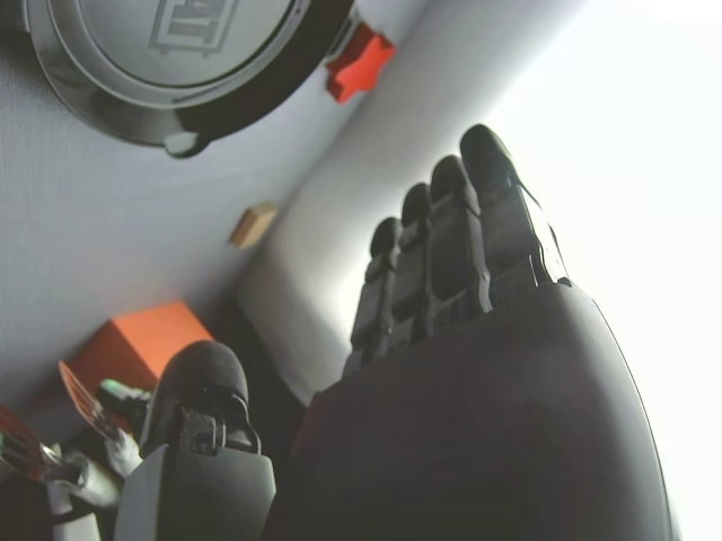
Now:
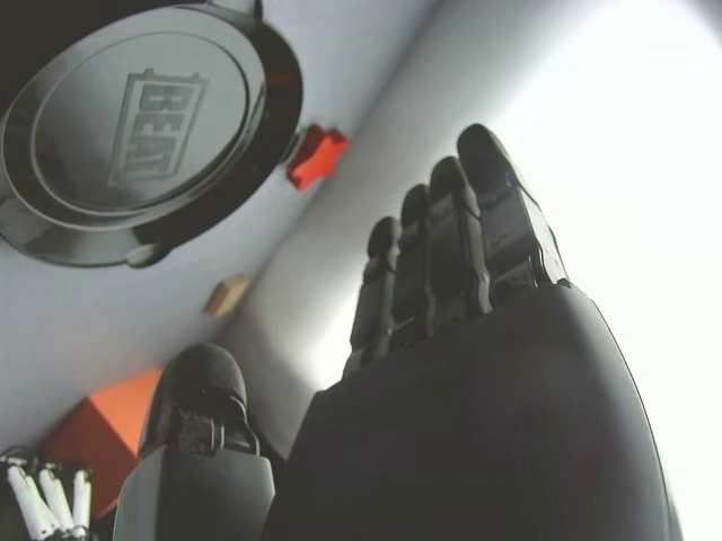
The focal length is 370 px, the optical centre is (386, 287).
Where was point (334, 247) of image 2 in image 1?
[366, 178]
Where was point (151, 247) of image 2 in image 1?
[191, 137]
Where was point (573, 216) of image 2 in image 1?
[631, 145]
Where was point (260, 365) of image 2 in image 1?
[281, 306]
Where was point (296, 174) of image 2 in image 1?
[338, 79]
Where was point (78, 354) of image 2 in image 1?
[106, 266]
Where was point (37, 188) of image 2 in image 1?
[80, 32]
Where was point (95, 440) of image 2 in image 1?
[119, 364]
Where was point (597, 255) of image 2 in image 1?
[652, 189]
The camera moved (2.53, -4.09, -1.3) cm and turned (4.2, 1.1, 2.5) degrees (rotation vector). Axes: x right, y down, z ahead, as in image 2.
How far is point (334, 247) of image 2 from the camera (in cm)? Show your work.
In image 1: (366, 178)
Lens distortion: small
Corrected for the turn = (366, 178) rotated by (-4.2, -1.1, -2.5) degrees = (355, 208)
Disparity in y = 208 - 247 = -39 px
Pixels from centre = 208 - 287 = -79 px
Depth = (focal length * move down - pixels from centre * move ahead) / disparity = (370 * (-4.09) - (-79) * (-1.3)) / (-39) = (-1513.3 - 102.7) / (-39) = -1616 / (-39) = 41.4 cm
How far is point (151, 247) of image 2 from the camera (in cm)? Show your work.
In image 1: (191, 137)
Lens distortion: small
Corrected for the turn = (191, 137) rotated by (-4.2, -1.1, -2.5) degrees = (181, 175)
Disparity in y = 175 - 247 = -72 px
Pixels from centre = 175 - 287 = -112 px
Depth = (focal length * move down - pixels from centre * move ahead) / disparity = (370 * (-4.09) - (-112) * (-1.3)) / (-72) = (-1513.3 - 145.6) / (-72) = -1658.9 / (-72) = 23.0 cm
